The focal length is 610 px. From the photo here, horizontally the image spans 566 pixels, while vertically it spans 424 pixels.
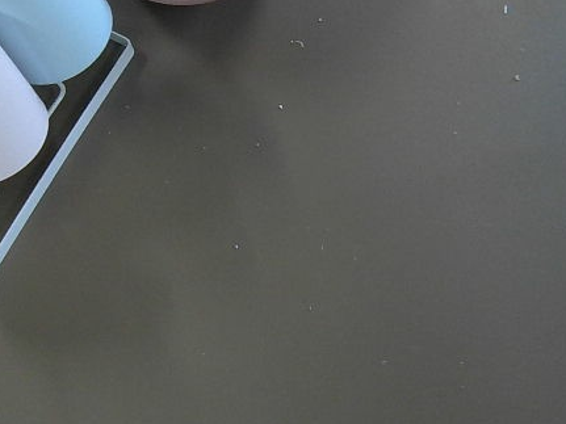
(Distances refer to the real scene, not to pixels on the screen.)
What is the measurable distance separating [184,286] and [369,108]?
0.187m

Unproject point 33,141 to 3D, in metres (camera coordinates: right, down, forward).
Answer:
(-0.143, -0.041, 0.347)

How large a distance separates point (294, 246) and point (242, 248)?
0.036 m

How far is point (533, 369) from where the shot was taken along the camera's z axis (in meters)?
0.410

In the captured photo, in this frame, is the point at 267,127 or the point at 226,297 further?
the point at 267,127

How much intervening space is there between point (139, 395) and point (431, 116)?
283 mm

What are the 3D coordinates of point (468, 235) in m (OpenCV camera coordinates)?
(0.129, 0.016, 0.431)

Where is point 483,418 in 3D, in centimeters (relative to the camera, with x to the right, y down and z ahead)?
(12.9, 13.3, 40.1)

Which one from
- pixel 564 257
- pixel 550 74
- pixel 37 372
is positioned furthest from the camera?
pixel 550 74

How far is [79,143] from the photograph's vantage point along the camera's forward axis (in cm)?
43.9

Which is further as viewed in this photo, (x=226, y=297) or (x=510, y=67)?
(x=510, y=67)

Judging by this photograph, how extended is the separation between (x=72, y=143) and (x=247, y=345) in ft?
0.626

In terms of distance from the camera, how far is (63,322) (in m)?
0.408

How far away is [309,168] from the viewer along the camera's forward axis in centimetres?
44.0

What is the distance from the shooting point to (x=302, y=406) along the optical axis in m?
0.399

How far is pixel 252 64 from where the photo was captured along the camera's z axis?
0.459m

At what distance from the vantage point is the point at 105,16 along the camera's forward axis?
362 mm

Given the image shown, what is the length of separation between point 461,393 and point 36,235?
0.305m

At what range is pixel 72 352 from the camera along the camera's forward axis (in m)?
0.403

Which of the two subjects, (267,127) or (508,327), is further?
(267,127)

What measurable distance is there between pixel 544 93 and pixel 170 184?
28.6 cm

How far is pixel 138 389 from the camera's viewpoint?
39.9 cm

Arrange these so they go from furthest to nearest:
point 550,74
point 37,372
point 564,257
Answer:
point 550,74
point 564,257
point 37,372
